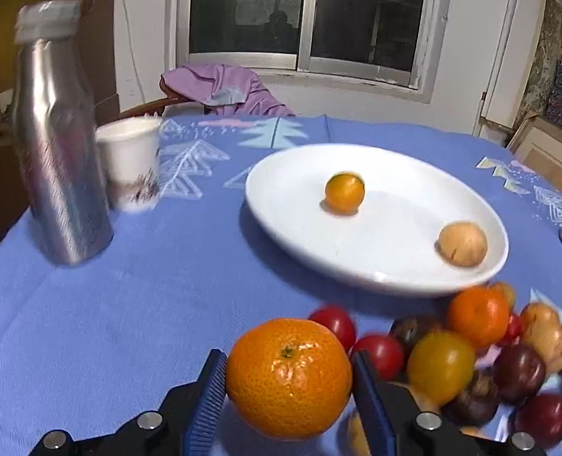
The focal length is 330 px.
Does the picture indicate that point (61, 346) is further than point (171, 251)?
No

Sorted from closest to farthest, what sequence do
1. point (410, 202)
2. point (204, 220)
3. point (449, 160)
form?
point (204, 220), point (410, 202), point (449, 160)

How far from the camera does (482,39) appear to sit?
1.13m

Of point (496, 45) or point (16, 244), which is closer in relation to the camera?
point (16, 244)

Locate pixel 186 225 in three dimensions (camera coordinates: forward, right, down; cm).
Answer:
(29.6, -8.7, -0.4)

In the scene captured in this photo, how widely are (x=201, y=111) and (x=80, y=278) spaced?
1054 mm

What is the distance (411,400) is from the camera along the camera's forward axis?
0.08 metres

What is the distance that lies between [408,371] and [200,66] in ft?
3.78

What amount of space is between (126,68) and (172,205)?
1.22 metres

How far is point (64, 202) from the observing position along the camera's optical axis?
21.6 centimetres

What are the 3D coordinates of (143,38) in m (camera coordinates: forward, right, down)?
(1.128, -0.565, -0.812)

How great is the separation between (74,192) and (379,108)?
4.548 ft

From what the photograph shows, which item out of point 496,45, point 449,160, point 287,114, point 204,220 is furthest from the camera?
point 496,45

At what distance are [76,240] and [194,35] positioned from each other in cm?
139.5

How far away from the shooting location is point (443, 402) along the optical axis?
0.456ft

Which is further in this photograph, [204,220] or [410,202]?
[410,202]

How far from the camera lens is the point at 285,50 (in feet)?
4.41

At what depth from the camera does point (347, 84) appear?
132.6 centimetres

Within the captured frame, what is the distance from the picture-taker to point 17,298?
0.20m

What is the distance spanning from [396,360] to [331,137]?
1.347ft

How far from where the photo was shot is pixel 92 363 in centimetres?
16.7

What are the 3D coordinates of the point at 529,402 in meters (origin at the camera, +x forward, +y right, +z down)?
(0.136, 0.152, 0.099)

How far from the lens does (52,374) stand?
153 millimetres
